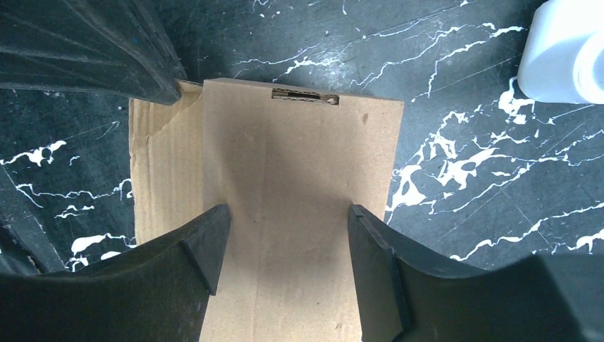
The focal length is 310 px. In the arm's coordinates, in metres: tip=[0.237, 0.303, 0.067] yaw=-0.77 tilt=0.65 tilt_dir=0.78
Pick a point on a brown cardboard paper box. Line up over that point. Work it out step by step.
Brown cardboard paper box: pixel (280, 152)
Spot straight below the gripper: (286, 209)
Offset right in the image ≈ -0.002 m
Offset up in the image ≈ 0.028 m
Image right, in the arm's axes = (cos(yaw), sin(yaw)) = (cos(-0.77), sin(-0.77)) = (0.718, -0.696)
Image up, in the arm's axes = (-sin(yaw), cos(yaw)) = (0.696, 0.718)
Move = offset right × image right + offset up × image up = -0.002 × (0.718, -0.696) + 0.028 × (0.696, 0.718) = (0.018, 0.021) m
Goal = tip + move = (0.237, 0.303) + (0.018, 0.021) = (0.255, 0.324) m
Distance to move = √(0.018² + 0.021²) = 0.028 m
Lined up already (within 0.02 m)? 0.028 ≥ 0.02, so no
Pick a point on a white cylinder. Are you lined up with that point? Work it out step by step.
White cylinder: pixel (560, 73)
Spot straight below the gripper: (286, 209)
Offset right in the image ≈ 0.133 m
Offset up in the image ≈ 0.064 m
Image right, in the arm's axes = (cos(yaw), sin(yaw)) = (cos(-0.77), sin(-0.77)) = (0.718, -0.696)
Image up, in the arm's axes = (-sin(yaw), cos(yaw)) = (0.696, 0.718)
Move = offset right × image right + offset up × image up = 0.133 × (0.718, -0.696) + 0.064 × (0.696, 0.718) = (0.140, -0.047) m
Goal = tip + move = (0.237, 0.303) + (0.140, -0.047) = (0.377, 0.256) m
Distance to move = √(0.140² + (-0.047)²) = 0.148 m
Lined up (within 0.02 m)? 0.148 ≥ 0.02, so no
